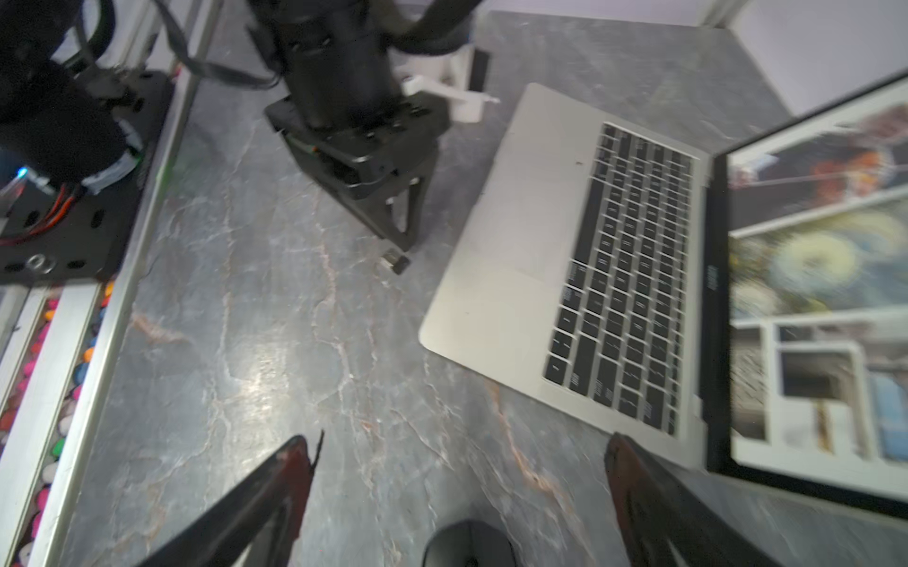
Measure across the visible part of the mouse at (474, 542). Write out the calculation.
Physical size: about 4.8 cm
Edge pixels: (427, 542), (511, 542)
Size in the image = 511 - 427 = 84 px
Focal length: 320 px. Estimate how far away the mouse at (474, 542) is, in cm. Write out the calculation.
Distance = focal length * physical size / size in the image = 320 * 4.8 / 84 = 18.3 cm
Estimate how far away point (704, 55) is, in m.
0.444
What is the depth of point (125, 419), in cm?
19.5
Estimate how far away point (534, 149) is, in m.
0.321
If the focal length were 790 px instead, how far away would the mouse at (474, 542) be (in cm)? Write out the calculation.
Distance = focal length * physical size / size in the image = 790 * 4.8 / 84 = 45.1 cm
